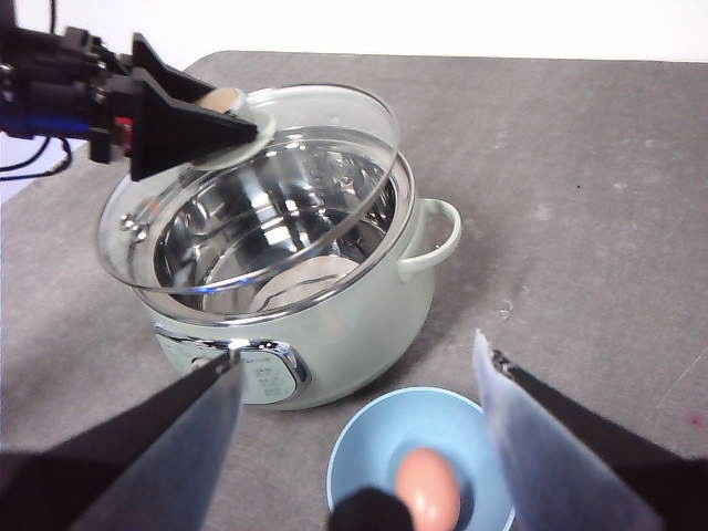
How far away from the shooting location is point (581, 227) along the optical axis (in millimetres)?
501

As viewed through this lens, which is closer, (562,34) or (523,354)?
(523,354)

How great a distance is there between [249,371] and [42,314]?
1.178 feet

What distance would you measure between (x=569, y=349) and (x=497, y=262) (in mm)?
114

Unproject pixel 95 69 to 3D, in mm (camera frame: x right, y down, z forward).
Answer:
(-174, -127, 327)

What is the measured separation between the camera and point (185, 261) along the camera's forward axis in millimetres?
427

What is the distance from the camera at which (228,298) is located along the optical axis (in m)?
0.462

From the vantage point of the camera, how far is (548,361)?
409mm

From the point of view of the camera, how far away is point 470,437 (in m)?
0.348

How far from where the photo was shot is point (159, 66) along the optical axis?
389mm

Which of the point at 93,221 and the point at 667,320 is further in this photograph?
the point at 93,221

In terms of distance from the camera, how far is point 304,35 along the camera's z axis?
923mm

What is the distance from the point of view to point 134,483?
0.078 m

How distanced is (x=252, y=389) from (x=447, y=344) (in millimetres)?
173

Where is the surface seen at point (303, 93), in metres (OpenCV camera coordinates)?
(-0.054, -0.155, 0.454)

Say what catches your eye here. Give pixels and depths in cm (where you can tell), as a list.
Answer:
- lid (333,123)
- egg (428,487): 32.3 cm
- handle (434,237)
- steamer (365,311): 35.1 cm
- blue plate (376,444): 35.9 cm

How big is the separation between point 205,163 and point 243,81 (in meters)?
0.569

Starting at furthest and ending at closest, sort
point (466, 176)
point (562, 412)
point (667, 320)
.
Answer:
1. point (466, 176)
2. point (667, 320)
3. point (562, 412)
